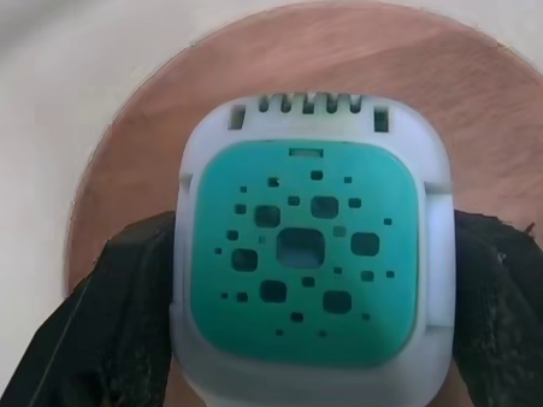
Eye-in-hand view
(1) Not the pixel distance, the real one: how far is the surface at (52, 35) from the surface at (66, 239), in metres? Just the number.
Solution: 0.078
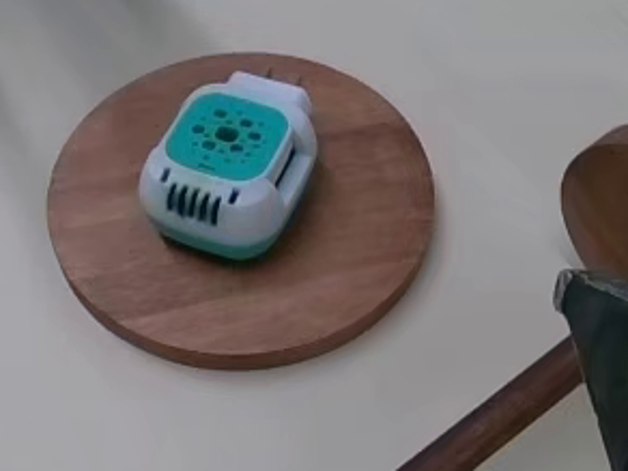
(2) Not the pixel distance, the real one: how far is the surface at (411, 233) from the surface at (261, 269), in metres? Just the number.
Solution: 0.056
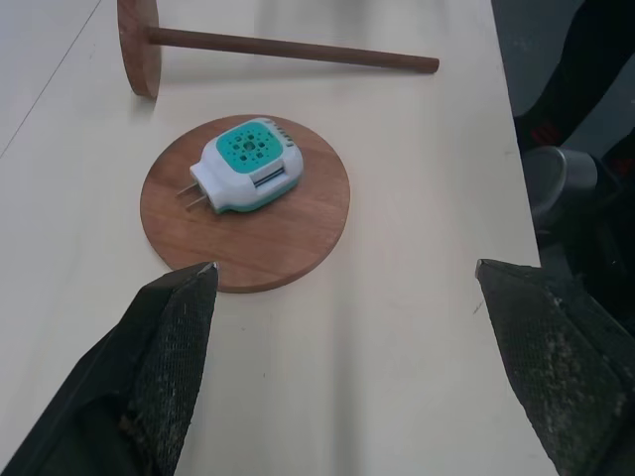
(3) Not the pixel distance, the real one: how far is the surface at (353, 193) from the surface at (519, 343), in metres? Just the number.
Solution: 0.206
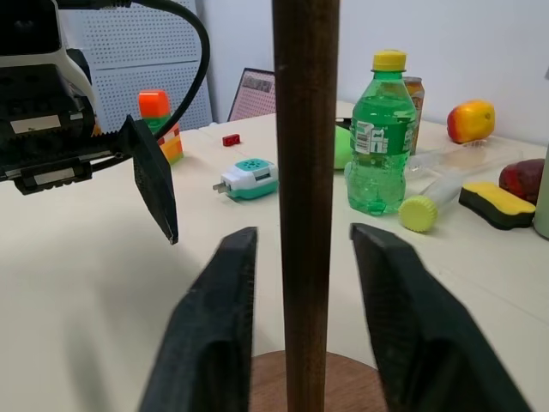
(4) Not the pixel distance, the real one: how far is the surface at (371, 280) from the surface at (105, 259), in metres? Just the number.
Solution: 0.283
